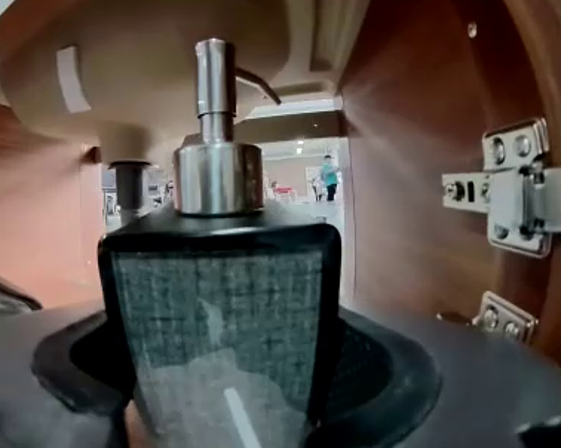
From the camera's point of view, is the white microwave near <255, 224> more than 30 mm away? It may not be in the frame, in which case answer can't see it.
can't see it

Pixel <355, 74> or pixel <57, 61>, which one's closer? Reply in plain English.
In the depth comparison of pixel <57, 61> and pixel <355, 74>, the closer one is pixel <57, 61>.

